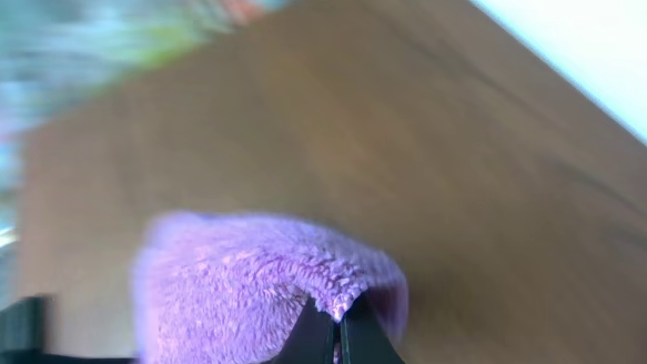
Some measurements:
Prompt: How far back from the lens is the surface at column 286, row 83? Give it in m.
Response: The depth is 0.546 meters.

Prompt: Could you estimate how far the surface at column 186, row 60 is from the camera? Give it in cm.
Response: Its depth is about 62.3 centimeters.

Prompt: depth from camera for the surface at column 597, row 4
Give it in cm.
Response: It's roughly 38.3 centimeters from the lens.

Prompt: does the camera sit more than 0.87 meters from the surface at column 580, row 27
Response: no

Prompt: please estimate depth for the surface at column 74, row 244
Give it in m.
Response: Maybe 0.502 meters.

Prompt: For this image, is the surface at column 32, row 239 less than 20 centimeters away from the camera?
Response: no

